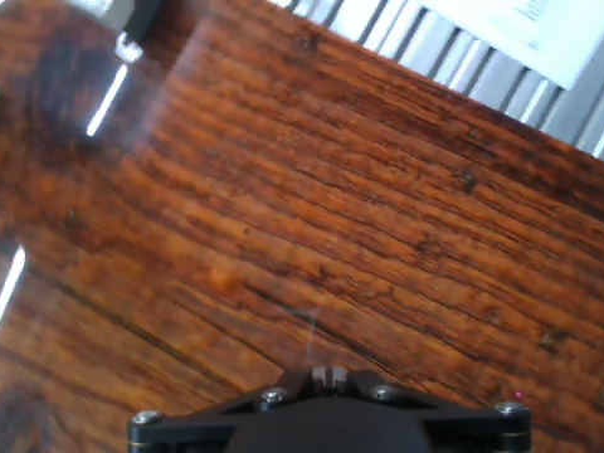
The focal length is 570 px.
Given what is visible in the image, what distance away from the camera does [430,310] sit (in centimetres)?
54.7

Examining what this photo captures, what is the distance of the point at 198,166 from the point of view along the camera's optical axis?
55.7cm

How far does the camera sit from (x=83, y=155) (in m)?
0.559

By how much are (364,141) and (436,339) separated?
0.673ft

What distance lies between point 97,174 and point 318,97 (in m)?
0.224

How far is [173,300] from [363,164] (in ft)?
0.735

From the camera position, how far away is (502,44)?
0.559 metres

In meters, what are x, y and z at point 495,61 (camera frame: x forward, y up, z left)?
(0.559, 0.166, -0.194)

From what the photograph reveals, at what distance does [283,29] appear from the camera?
1.845ft

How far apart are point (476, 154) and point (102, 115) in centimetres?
36.5

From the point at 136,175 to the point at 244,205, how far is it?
107 mm

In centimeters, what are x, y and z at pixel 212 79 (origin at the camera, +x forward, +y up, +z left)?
(56.1, 14.3, 8.7)

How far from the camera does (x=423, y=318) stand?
1.793 feet

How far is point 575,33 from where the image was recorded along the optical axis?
55.8 cm

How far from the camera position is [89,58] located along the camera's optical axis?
0.563 meters

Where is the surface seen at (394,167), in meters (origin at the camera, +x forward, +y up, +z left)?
(0.554, 0.058, -0.091)

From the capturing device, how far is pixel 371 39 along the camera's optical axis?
561 millimetres

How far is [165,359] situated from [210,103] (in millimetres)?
247
